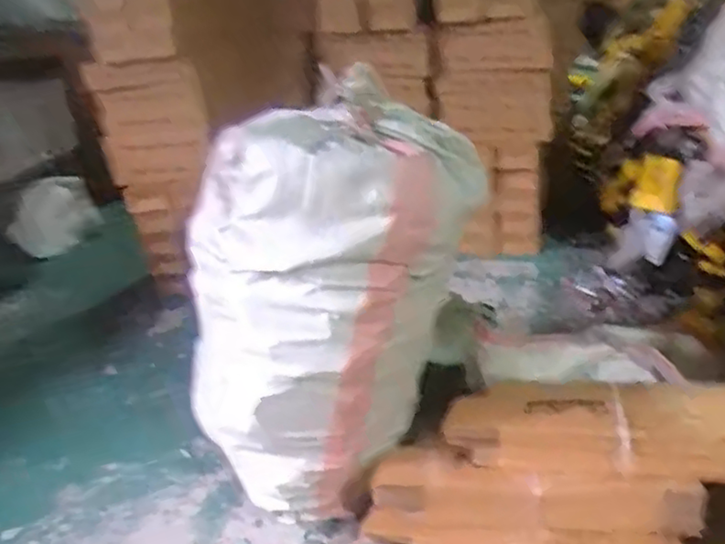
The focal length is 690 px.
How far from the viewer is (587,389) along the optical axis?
3.791ft

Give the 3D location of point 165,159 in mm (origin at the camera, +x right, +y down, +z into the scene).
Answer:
(-669, -380, 2336)

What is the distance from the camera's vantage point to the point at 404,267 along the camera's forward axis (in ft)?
3.286

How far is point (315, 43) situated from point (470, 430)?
158.6cm

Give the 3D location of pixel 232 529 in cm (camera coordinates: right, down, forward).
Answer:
(-24.1, 48.0, 128.2)

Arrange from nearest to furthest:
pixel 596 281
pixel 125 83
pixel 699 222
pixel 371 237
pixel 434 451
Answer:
pixel 371 237
pixel 434 451
pixel 699 222
pixel 596 281
pixel 125 83

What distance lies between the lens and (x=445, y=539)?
3.545 ft

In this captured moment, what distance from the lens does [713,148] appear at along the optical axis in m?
1.773

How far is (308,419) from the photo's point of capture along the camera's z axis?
112.0 centimetres

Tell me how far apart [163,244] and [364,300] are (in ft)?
4.852

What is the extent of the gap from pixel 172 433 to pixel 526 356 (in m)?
0.819

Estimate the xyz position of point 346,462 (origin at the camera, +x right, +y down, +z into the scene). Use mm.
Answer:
(-27, 326, 1181)

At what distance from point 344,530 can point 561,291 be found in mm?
1061

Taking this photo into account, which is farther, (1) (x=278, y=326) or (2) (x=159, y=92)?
(2) (x=159, y=92)

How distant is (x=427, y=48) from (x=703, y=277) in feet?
3.508

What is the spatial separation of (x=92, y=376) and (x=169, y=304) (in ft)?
1.024

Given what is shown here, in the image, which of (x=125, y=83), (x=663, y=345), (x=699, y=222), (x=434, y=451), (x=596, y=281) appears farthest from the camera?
(x=125, y=83)

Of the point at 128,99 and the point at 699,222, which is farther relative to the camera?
the point at 128,99

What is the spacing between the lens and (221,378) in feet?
3.939

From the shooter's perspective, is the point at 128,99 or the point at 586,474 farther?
the point at 128,99

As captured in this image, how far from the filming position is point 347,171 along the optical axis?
0.957 meters

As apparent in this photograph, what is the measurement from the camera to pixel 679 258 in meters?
1.832

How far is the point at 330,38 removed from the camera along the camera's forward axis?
2279 millimetres
